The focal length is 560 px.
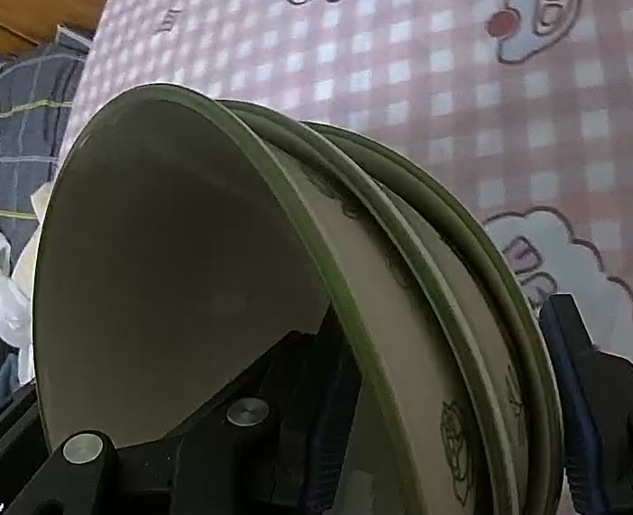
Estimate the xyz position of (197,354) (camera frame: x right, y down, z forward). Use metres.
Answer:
(-0.033, 0.027, 0.151)

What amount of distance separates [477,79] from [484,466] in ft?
0.70

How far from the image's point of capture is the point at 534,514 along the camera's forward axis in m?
0.08

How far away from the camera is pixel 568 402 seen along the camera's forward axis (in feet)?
0.27

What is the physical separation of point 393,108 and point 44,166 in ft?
3.04

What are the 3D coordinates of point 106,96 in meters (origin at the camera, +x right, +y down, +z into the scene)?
(-0.199, -0.137, 0.474)

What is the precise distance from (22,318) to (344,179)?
3.641ft

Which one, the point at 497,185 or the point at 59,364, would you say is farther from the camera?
the point at 497,185

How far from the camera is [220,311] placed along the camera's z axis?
0.479 feet

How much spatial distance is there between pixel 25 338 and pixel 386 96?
39.25 inches

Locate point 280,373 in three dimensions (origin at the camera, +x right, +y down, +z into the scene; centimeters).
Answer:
(-0.7, 2.0, 9.6)

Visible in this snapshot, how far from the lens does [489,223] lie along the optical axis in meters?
0.23

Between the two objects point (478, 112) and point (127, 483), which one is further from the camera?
point (478, 112)

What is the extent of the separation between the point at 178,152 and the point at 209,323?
0.05 metres

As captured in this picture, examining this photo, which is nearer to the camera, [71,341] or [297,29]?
[71,341]

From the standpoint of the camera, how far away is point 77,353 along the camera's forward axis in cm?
14.3

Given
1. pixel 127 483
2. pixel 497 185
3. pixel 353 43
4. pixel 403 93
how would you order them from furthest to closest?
pixel 353 43
pixel 403 93
pixel 497 185
pixel 127 483

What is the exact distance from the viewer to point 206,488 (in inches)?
2.80

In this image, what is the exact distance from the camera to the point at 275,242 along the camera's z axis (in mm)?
131

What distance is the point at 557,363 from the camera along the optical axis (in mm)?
91

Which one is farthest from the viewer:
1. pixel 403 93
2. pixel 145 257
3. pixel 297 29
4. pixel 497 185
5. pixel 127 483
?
pixel 297 29

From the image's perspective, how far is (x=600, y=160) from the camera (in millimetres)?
202

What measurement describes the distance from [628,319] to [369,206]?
158 mm
